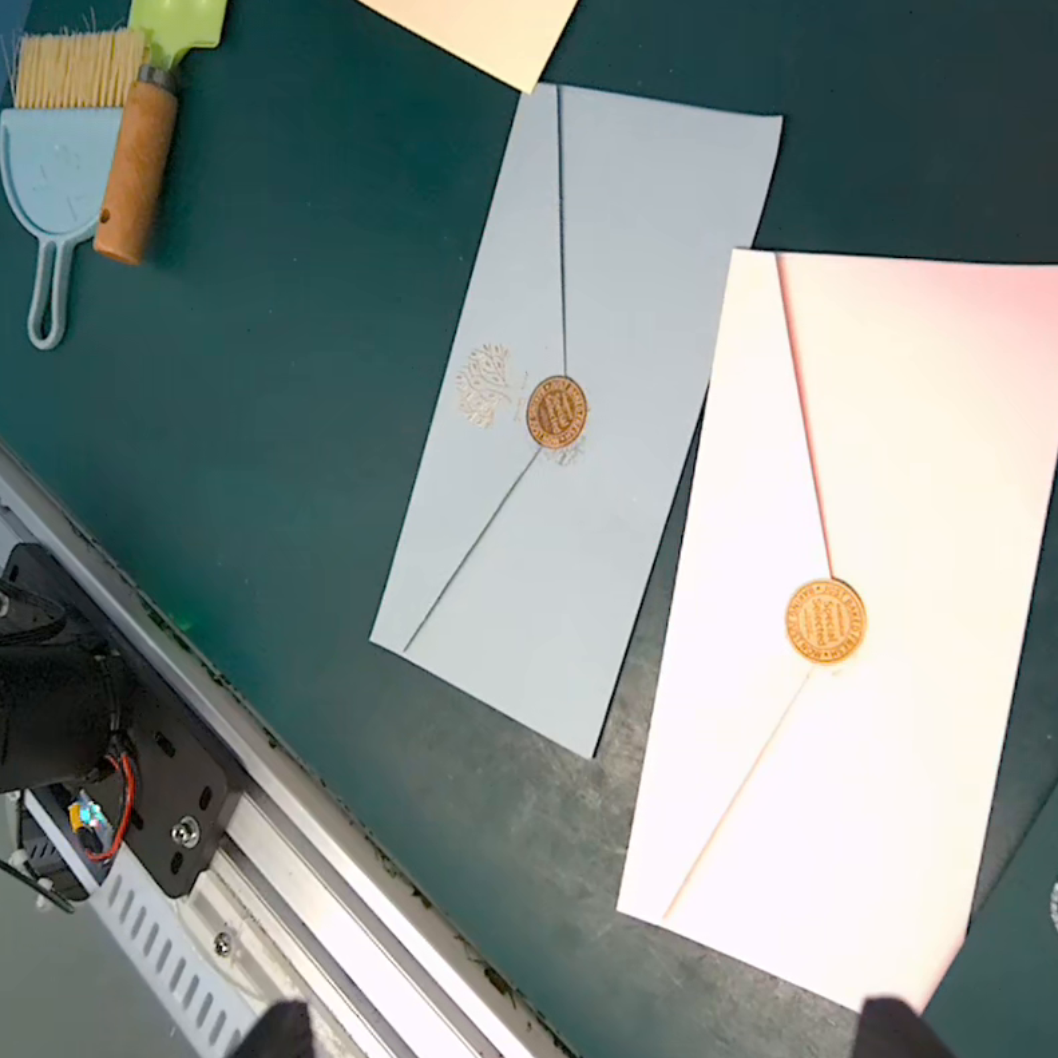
Prompt: If you cut the photo in half but wanted to keep the cream envelope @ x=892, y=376, which half would you throw away, left or right?
Response: Left

Prompt: Suppose a camera move to centre the cream envelope is too small. Which side of centre will the cream envelope still be on, right or left?
Response: Right

